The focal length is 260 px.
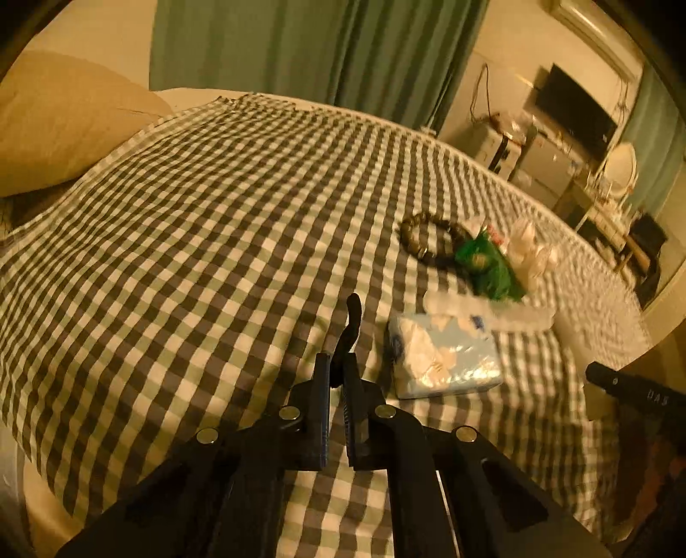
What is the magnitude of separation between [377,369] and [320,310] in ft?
0.165

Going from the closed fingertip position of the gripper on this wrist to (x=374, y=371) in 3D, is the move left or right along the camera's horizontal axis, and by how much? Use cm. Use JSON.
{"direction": "right", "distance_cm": 2.4}

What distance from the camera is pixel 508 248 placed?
21.2 centimetres

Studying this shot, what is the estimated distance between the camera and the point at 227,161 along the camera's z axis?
0.251m

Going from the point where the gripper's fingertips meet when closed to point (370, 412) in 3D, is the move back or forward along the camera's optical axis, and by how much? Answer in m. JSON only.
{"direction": "back", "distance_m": 0.049}

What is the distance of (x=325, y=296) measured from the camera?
17.1cm

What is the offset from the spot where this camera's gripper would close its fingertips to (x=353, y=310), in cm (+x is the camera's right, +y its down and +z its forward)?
(1.1, -2.6, 0.8)

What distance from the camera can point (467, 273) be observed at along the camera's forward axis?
0.219 m

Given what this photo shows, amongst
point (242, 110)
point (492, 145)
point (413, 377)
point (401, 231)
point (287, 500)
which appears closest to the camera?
point (287, 500)

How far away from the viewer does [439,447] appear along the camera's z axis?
0.222ft

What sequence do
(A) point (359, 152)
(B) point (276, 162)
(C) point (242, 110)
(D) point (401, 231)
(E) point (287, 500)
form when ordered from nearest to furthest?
(E) point (287, 500), (D) point (401, 231), (B) point (276, 162), (A) point (359, 152), (C) point (242, 110)

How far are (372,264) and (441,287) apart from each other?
5.9 centimetres

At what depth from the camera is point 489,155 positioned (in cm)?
121.8

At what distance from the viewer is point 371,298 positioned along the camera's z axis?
0.178 m

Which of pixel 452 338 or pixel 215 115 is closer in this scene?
pixel 452 338

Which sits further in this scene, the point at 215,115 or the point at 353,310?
the point at 215,115

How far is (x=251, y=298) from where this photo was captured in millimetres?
159

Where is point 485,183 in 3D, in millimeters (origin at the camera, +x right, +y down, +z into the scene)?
(247, -179, 350)

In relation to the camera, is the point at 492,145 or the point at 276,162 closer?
the point at 276,162

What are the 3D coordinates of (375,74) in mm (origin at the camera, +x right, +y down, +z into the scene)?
(312, -1604, 1416)

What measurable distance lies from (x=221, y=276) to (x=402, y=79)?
204.8 cm

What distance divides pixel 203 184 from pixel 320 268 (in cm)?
14.9

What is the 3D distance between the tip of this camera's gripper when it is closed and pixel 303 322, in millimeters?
35

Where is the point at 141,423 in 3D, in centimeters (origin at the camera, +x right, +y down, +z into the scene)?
(-9.6, 6.5, 9.4)

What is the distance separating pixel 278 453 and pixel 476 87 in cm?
212.5

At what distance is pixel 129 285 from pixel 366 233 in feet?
0.621

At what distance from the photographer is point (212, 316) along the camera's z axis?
144 millimetres
